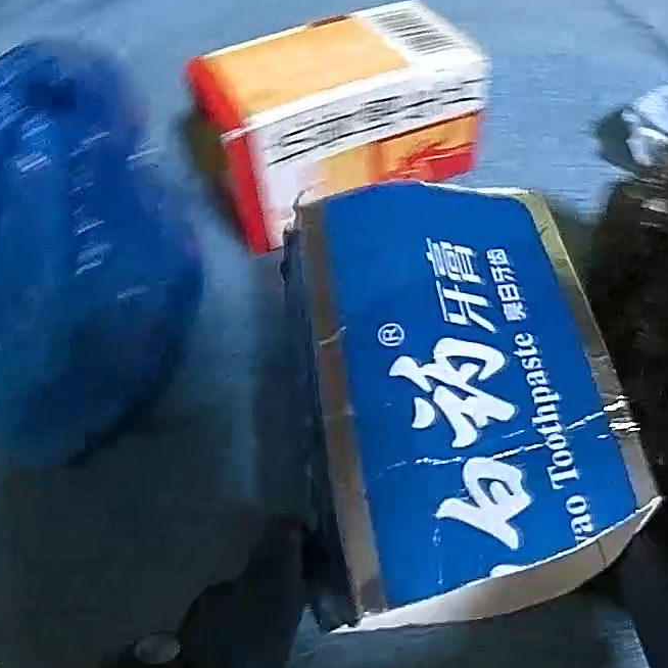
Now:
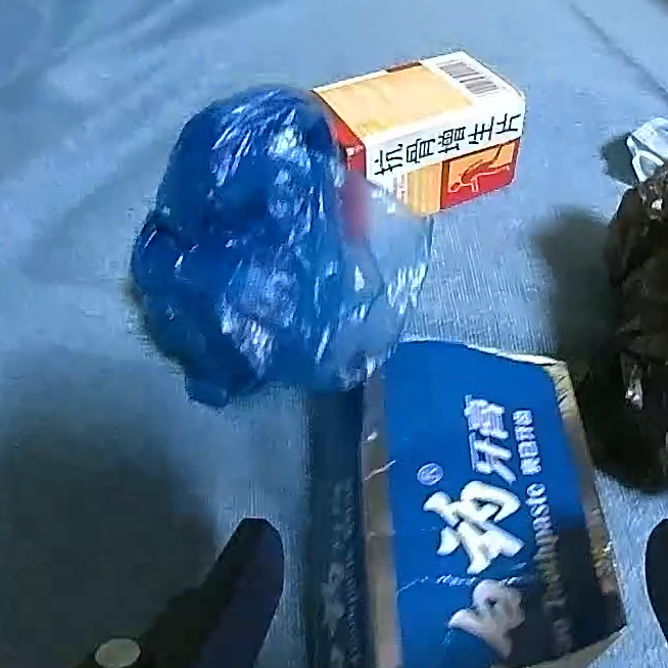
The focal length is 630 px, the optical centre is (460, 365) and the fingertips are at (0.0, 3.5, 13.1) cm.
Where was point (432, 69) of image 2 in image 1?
[364, 24]
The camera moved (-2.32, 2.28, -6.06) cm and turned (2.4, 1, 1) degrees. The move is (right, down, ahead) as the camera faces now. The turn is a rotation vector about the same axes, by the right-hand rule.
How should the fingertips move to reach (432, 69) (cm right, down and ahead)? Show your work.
Match in image 1: (364, 24)
Lens distortion: too large to triangulate
Depth ≈ 24.0 cm
Right of the camera ≈ -1.2 cm
Down from the camera ≈ -12.2 cm
From the fingertips = (right, down, depth) - fingertips = (-1.2, -12.2, 24.0) - (0.0, 3.5, 13.1) = (-1.2, -15.7, 10.9) cm
Between the fingers? no
